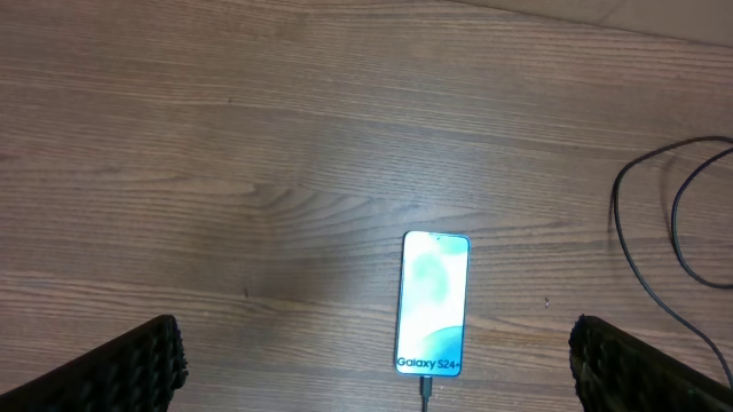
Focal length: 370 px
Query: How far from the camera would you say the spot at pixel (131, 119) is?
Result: Approx. 40.7 cm
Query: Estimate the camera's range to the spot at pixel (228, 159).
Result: Approx. 41.4 cm
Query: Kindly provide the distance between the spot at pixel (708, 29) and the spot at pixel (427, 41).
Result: Approx. 35.8 cm
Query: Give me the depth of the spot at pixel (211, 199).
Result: Approx. 40.9 cm
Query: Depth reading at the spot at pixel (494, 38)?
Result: Approx. 45.7 cm
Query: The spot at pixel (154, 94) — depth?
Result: Approx. 41.2 cm
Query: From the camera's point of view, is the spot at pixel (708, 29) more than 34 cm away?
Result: Yep
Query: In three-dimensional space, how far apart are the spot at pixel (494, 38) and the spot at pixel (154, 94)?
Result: Approx. 40.5 cm
